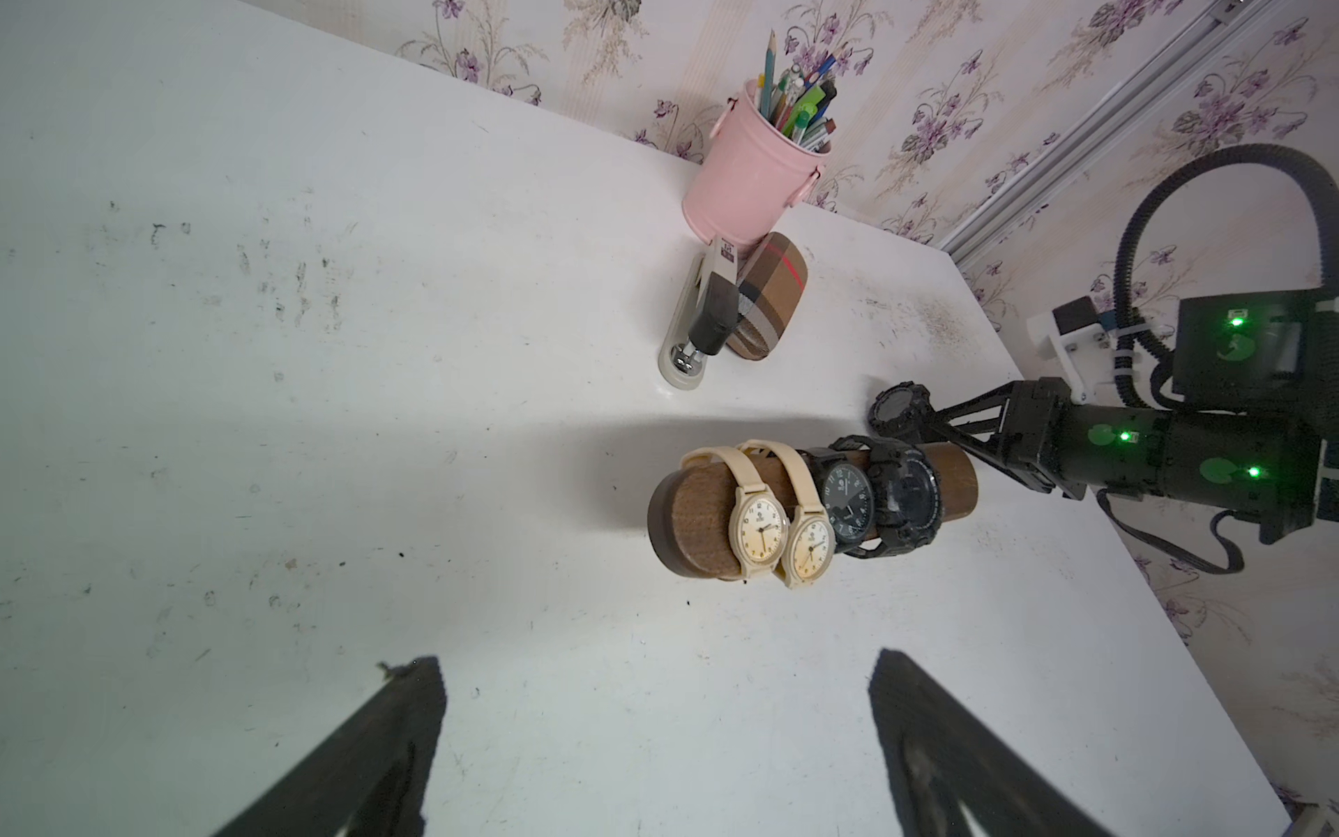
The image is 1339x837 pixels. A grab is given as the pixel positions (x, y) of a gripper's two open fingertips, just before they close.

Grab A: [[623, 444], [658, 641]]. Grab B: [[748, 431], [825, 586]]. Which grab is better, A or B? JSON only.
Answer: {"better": "B", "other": "slips"}

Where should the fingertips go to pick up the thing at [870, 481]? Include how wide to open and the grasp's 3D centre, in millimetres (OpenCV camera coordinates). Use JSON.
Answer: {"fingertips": [[777, 437], [855, 582]], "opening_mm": 86, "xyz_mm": [88, 51, 270]}

